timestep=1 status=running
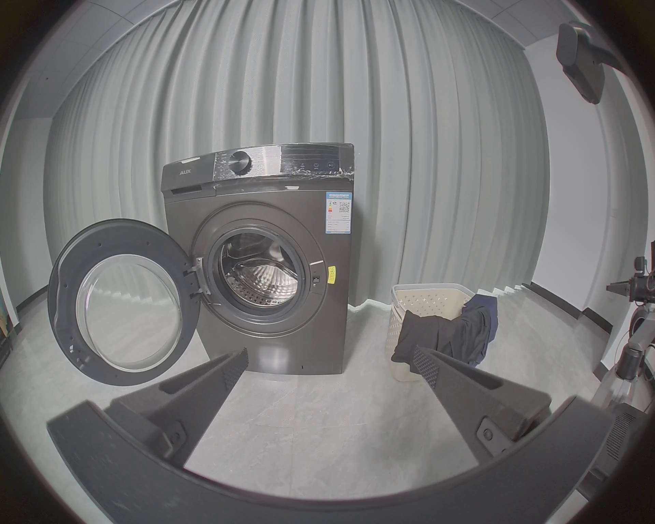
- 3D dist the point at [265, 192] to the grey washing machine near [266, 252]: 42.4 cm.
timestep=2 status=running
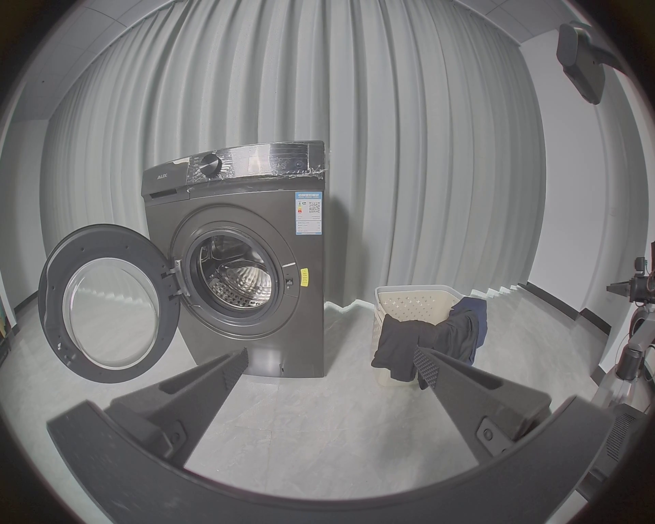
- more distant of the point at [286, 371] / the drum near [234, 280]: The drum near [234, 280].
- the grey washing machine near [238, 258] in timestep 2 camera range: 80.1 cm.
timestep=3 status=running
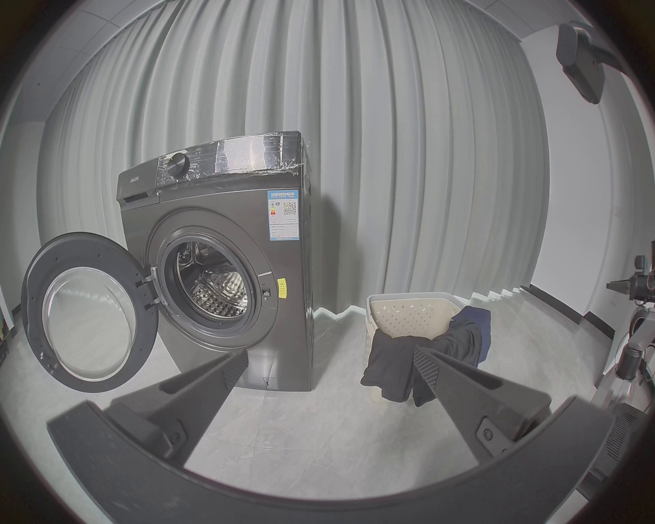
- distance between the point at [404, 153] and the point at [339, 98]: 44.6 cm.
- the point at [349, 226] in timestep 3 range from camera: 94.2 cm.
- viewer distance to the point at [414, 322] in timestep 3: 69.8 cm.
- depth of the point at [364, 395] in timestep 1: 58.7 cm.
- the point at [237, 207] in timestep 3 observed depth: 36.4 cm.
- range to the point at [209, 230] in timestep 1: 47.5 cm.
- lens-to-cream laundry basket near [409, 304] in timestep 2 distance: 74.8 cm.
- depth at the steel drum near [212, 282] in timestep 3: 74.6 cm.
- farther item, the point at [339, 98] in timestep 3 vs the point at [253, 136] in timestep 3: The point at [339, 98] in timestep 3.
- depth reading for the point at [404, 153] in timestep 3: 82.7 cm.
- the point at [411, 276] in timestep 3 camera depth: 108.1 cm.
